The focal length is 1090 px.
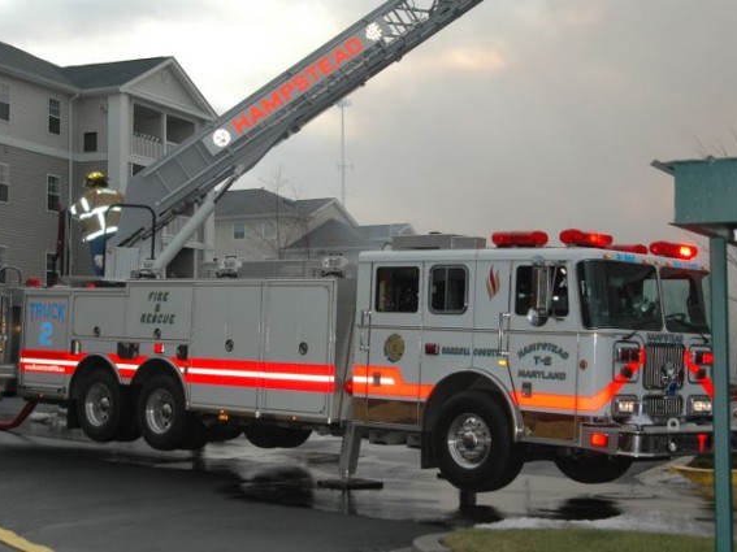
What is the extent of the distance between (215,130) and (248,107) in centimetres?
70

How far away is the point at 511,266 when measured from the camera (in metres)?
10.9

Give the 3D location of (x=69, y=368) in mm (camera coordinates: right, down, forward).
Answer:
(-4146, 1280, 15065)

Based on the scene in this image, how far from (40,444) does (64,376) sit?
1615 millimetres

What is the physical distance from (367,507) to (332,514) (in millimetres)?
639

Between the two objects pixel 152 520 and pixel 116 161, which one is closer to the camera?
pixel 152 520

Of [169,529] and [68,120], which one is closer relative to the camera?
[169,529]

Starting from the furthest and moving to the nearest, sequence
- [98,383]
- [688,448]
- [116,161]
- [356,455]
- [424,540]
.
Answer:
[116,161] → [98,383] → [356,455] → [688,448] → [424,540]

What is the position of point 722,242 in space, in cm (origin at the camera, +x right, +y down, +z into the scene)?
(230, -22, 708)

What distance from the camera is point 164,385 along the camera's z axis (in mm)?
13806

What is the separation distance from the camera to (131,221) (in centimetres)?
1803

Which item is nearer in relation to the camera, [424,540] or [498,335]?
[424,540]

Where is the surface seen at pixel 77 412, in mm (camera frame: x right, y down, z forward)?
(-4042, 1895, 15081)

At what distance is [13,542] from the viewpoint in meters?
8.56

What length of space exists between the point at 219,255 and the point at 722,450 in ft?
177

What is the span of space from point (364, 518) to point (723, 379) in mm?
4147

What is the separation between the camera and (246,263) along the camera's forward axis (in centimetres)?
1369

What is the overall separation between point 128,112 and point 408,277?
100 feet

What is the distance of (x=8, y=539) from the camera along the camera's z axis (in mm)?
8658

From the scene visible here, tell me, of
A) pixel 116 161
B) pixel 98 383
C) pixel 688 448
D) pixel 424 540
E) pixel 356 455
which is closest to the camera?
pixel 424 540

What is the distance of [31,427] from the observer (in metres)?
18.8

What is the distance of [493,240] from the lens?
11.2 meters

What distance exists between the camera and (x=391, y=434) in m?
11.8
